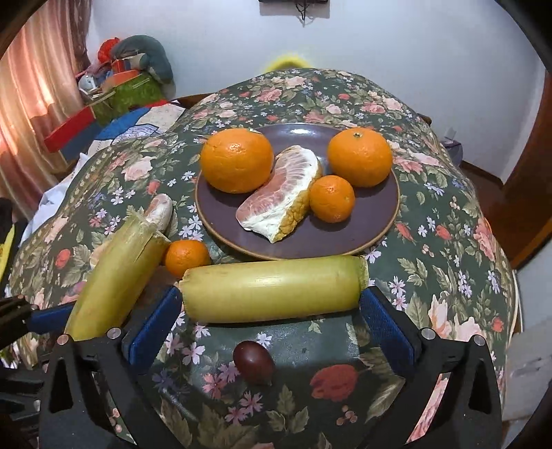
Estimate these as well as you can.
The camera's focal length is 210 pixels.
> Point x=116, y=107 is how far from the camera?
97.9 centimeters
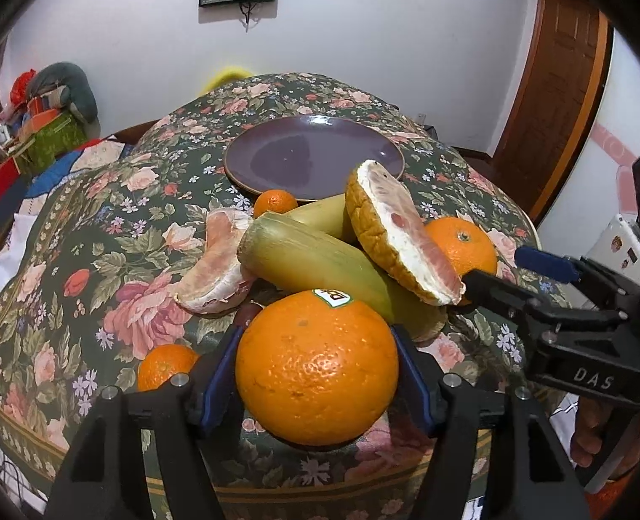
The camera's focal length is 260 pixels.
> Point x=264, y=167 is how far from the camera?
25.3 centimeters
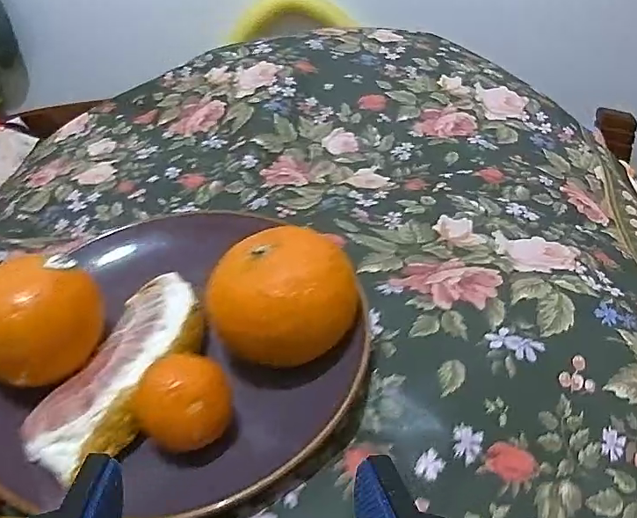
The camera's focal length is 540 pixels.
> Point x=594, y=223 is how far from the camera?
39.4 centimeters
